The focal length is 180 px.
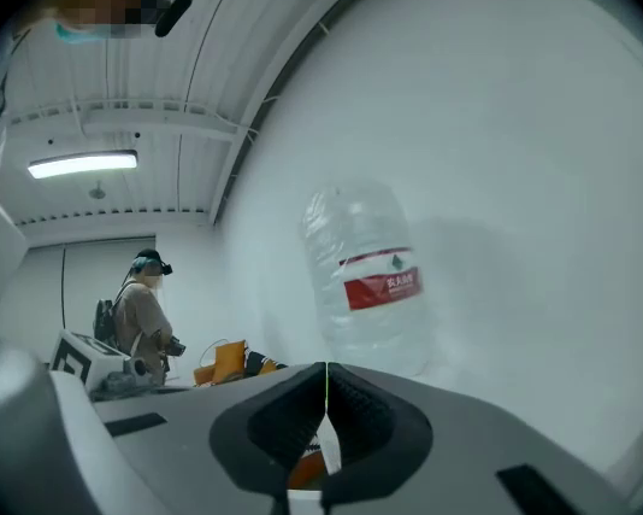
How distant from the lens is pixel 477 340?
0.341 m

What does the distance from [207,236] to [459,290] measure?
3.268 meters

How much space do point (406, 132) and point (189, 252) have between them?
121.21 inches

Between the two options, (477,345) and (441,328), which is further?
(441,328)

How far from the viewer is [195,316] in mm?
2215

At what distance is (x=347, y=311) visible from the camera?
1.099ft

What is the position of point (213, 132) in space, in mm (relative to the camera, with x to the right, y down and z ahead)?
(-973, -1137, 1355)

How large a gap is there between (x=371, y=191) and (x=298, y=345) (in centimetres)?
95.4

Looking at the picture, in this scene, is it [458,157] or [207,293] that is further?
[207,293]

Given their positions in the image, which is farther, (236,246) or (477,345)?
(236,246)

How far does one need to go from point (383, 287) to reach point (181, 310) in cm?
285.6

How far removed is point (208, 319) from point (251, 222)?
1701mm

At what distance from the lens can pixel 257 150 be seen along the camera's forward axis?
150.0cm

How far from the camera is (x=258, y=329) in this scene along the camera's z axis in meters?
1.537

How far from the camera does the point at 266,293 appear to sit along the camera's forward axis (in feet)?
4.395

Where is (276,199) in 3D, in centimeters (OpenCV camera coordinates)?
(-30.1, -38.7, 118.1)

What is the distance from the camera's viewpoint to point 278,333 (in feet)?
3.953

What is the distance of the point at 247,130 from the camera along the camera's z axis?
145.0 cm

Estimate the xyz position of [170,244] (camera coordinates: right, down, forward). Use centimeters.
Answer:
(-232.9, -24.1, 238.0)

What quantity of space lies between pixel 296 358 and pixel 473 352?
964 millimetres

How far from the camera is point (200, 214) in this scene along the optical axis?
8.977ft

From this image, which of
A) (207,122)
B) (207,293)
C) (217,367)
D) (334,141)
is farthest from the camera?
(207,293)

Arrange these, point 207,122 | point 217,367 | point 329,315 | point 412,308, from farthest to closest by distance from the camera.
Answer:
1. point 217,367
2. point 207,122
3. point 329,315
4. point 412,308
